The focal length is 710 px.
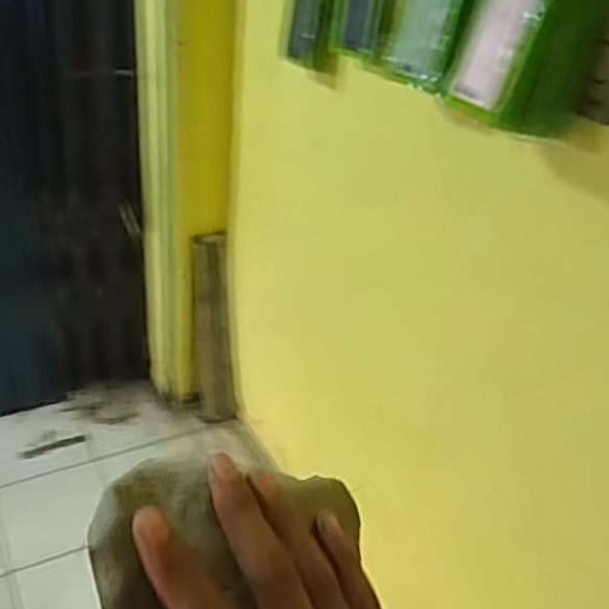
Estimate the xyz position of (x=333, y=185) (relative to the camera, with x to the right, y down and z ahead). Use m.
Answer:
(0.068, -0.282, 1.687)

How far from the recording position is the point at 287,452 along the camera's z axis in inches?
80.52

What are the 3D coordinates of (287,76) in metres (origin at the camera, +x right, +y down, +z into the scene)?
(-0.040, -0.522, 1.627)

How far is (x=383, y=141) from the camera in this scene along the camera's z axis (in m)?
1.510

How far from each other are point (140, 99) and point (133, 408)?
101.8cm

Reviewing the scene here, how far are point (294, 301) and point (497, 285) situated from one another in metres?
0.693

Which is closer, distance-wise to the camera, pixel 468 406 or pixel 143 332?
pixel 468 406

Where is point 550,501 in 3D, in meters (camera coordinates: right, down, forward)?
(0.464, 0.372, 1.358)

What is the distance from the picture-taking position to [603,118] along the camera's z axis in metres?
0.949

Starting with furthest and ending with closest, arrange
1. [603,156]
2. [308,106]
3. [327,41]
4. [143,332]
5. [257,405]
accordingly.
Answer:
[143,332] > [257,405] > [308,106] > [327,41] > [603,156]

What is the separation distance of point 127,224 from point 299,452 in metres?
0.873

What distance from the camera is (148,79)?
1947 millimetres

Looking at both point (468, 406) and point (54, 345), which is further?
point (54, 345)

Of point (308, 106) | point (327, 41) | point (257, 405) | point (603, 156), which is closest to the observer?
point (603, 156)

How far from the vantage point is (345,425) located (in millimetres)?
1844

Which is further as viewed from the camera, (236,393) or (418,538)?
(236,393)

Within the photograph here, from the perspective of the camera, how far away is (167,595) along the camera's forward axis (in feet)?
0.871

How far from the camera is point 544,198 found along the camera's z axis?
120.6cm

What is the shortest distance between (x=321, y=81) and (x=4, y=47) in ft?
2.753

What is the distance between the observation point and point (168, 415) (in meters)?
2.389

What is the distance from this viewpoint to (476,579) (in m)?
1.512

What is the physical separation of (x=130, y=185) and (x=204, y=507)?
1.936 meters

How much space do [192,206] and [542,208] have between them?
3.798ft
